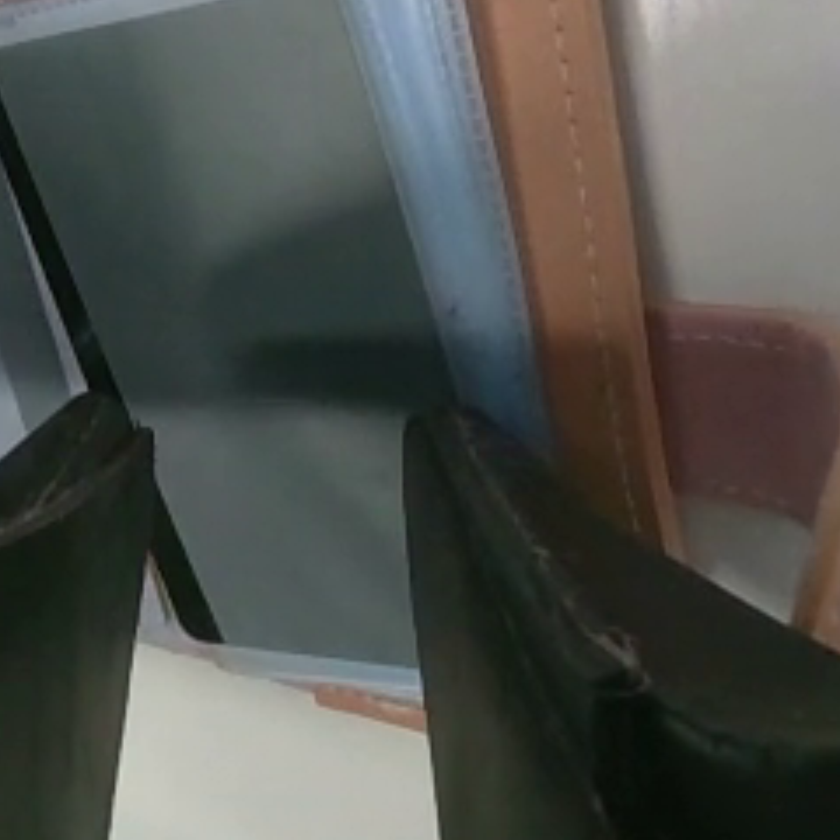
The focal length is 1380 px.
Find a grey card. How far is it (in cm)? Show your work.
Location: (208, 159)
Edge pixels: (158, 16), (363, 660)
Size in pixels = sqrt((363 - 158)^2 + (660 - 16)^2) = 676 px
Real size: about 8.4 cm
Distance = focal length * real size / size in pixels = 1380 * 8.4 / 676 = 17.1 cm
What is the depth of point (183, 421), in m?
0.176
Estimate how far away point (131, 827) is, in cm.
25.0
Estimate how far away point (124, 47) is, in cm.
15.8
